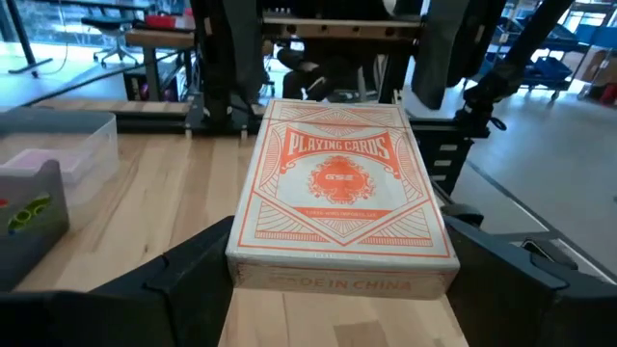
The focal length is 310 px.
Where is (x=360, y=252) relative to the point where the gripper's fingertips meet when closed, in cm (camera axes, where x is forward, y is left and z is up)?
(-2.2, -0.4, -0.2)

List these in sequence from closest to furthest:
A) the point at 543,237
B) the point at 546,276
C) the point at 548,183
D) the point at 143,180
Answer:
the point at 546,276 < the point at 143,180 < the point at 543,237 < the point at 548,183

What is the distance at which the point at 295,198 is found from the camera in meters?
0.102

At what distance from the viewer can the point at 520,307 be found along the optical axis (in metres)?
0.065

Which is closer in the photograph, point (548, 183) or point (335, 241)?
point (335, 241)

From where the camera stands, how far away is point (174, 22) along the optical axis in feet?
5.746

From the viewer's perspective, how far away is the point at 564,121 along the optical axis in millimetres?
3760

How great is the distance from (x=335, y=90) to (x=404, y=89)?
48.7cm

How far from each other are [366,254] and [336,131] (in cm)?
6.1

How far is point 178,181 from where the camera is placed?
0.477m

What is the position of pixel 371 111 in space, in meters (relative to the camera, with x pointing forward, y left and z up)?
(0.146, -0.029, 0.030)

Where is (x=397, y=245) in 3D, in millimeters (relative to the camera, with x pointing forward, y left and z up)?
(90, -25, -20)

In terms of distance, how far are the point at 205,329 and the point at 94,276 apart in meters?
0.312

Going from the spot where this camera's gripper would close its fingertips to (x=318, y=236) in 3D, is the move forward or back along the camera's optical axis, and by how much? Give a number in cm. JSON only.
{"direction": "back", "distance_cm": 1.9}

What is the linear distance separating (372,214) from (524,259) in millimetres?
41

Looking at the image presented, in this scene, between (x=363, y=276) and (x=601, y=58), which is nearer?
(x=363, y=276)

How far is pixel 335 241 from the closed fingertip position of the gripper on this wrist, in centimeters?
2.0

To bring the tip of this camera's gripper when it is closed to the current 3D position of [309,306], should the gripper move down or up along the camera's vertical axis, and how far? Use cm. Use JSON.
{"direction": "down", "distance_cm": 11.0}

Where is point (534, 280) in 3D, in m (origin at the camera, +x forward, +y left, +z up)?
(0.062, -0.045, -0.021)

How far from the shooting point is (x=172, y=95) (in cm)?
237.0

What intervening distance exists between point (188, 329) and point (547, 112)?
5.089 metres

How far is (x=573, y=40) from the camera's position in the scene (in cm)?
416.9

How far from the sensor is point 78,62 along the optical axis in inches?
152.78

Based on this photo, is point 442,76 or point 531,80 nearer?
point 442,76

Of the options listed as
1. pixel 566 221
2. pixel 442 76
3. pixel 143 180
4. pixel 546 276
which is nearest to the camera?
pixel 546 276

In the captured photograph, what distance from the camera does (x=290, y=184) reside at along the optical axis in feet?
0.349

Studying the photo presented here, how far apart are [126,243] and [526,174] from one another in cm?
284.6
